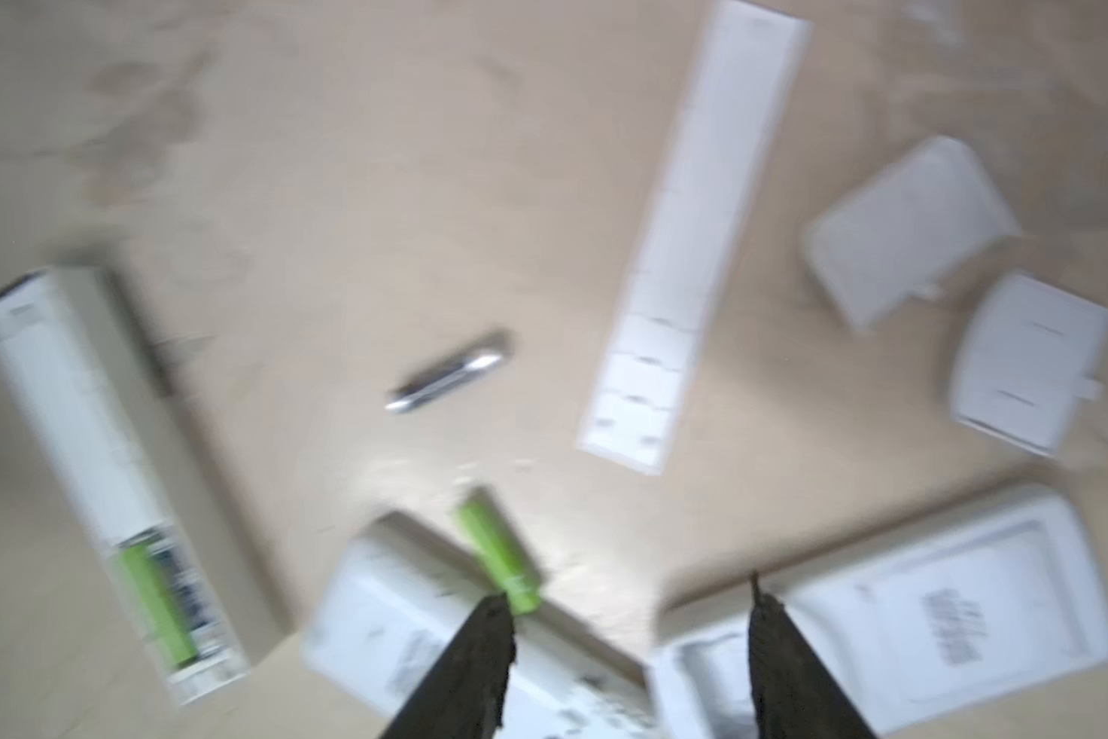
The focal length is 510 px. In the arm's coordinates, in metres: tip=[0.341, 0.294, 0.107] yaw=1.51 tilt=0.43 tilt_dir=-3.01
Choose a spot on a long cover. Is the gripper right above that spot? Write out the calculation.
Long cover: at (695, 233)
Going straight down, the gripper lands at: (644, 481)
Error right in the picture ≈ 0.018 m
Error up in the picture ≈ 0.081 m
Picture right, in the arm's axes = (cos(yaw), sin(yaw)) = (cos(1.51), sin(1.51)) = (0.061, 0.998)
Picture up, in the arm's axes = (-sin(yaw), cos(yaw)) = (-0.998, 0.061)
Move = error right × picture right + error up × picture up = 0.018 × (0.061, 0.998) + 0.081 × (-0.998, 0.061) = (-0.080, 0.023) m
Goal = tip + move = (0.341, 0.294) + (-0.080, 0.023) = (0.261, 0.317) m
Distance to move = √((-0.080)² + 0.023²) = 0.083 m
Lined up (within 0.02 m)? 0.083 ≥ 0.02, so no
